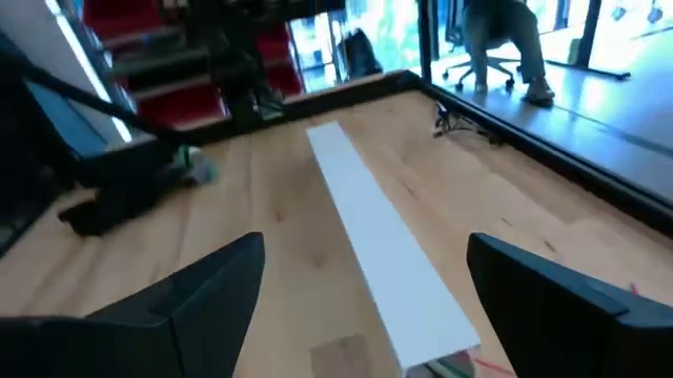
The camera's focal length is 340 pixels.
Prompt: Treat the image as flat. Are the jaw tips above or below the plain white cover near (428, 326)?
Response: Above.

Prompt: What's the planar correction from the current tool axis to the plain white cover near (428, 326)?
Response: Right by 1.9 in and down by 4.0 in.

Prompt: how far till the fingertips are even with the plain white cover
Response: Approximately 3.0 in.

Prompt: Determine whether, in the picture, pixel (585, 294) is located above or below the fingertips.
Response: Below.

